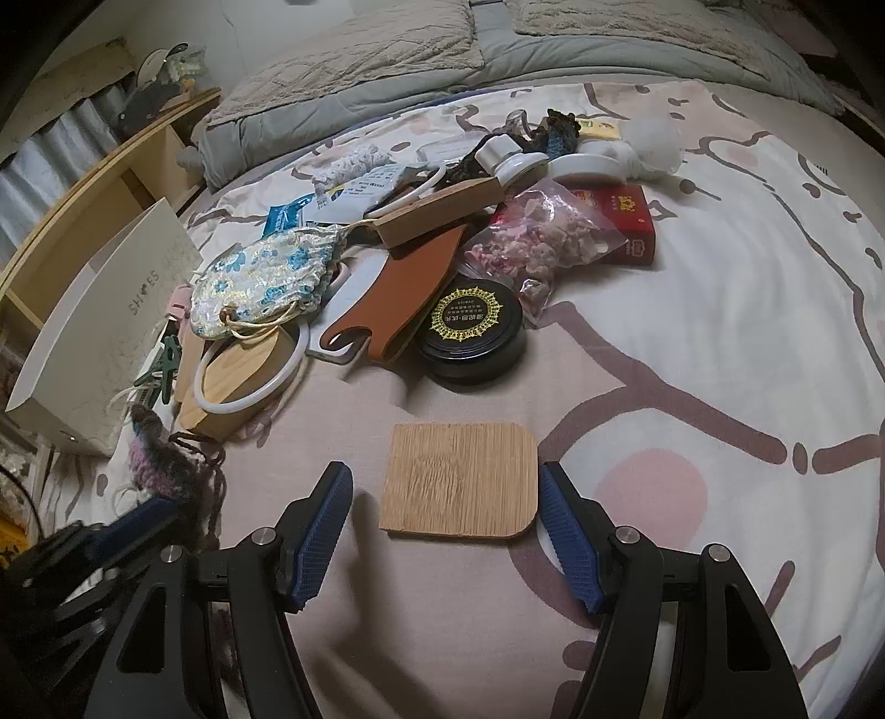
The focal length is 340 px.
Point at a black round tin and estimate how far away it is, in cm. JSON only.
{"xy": [471, 338], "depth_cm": 13.3}
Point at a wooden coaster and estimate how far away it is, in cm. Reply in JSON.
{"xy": [456, 480], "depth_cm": 11.4}
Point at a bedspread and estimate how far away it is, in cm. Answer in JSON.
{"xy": [705, 392], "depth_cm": 10.5}
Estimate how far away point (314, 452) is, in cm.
14.3
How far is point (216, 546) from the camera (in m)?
0.131
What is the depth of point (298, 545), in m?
0.072
